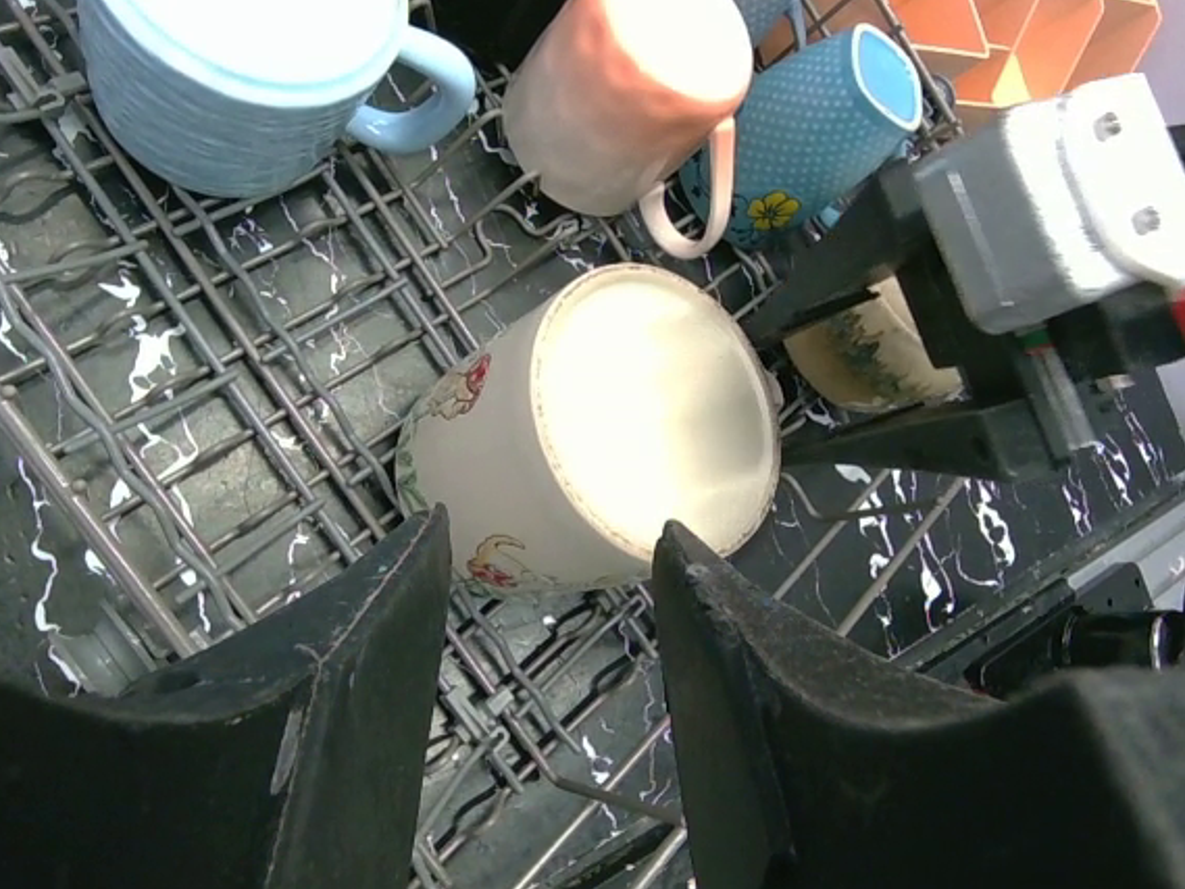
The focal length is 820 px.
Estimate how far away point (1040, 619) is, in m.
0.514
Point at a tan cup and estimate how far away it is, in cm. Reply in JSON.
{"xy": [640, 69], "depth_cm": 32.0}
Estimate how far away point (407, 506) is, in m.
0.310
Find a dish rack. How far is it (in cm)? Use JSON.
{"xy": [200, 369], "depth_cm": 30.7}
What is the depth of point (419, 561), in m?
0.120
